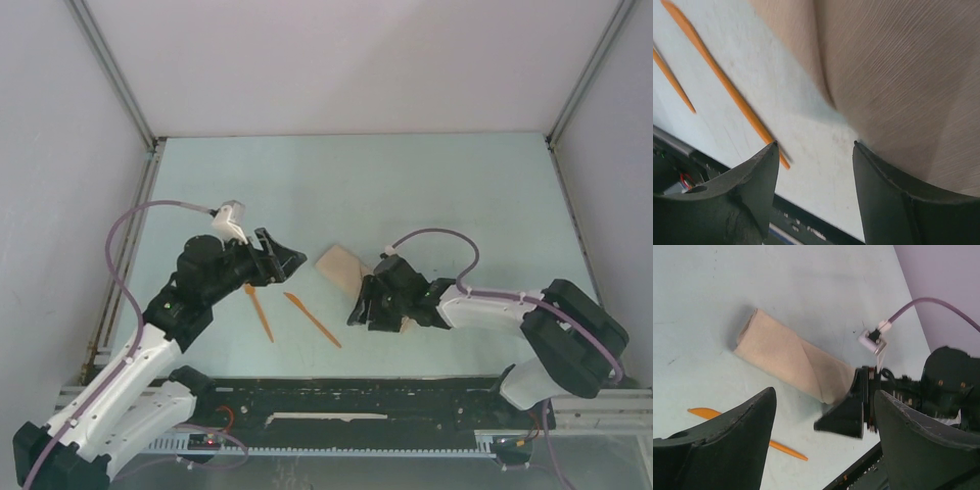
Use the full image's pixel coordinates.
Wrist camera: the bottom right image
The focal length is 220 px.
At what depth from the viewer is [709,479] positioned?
2.72 inches

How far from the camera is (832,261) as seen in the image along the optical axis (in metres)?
0.523

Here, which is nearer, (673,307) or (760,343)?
(673,307)

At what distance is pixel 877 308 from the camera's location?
23.38 inches

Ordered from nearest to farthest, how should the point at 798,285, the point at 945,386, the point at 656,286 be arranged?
the point at 945,386 → the point at 656,286 → the point at 798,285

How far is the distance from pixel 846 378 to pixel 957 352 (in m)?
0.207

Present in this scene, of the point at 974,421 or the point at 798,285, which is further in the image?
the point at 798,285

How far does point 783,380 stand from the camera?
14.15 inches

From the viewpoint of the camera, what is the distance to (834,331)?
0.470 metres

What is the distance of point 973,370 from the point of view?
0.763ft

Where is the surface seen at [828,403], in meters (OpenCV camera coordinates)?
(0.023, 0.065, 0.397)

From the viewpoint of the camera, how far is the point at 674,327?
28.9 centimetres

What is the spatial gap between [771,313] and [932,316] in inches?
24.30

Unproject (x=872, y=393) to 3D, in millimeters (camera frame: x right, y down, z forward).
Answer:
(79, 36, 307)

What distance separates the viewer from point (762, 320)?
35.3cm

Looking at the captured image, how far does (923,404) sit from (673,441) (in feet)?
0.984

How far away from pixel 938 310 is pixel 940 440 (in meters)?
0.804
